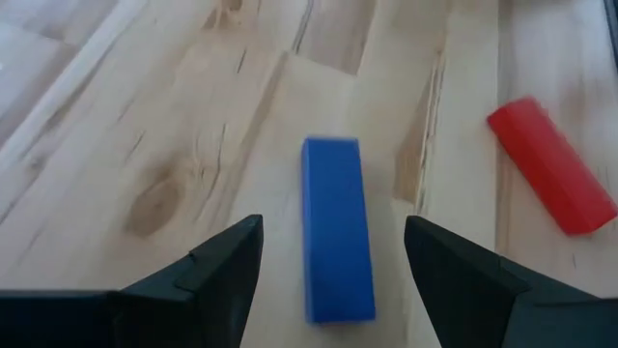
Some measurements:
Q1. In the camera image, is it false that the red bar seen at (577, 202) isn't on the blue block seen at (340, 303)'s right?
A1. yes

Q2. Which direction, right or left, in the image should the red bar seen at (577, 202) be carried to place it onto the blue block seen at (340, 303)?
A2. left

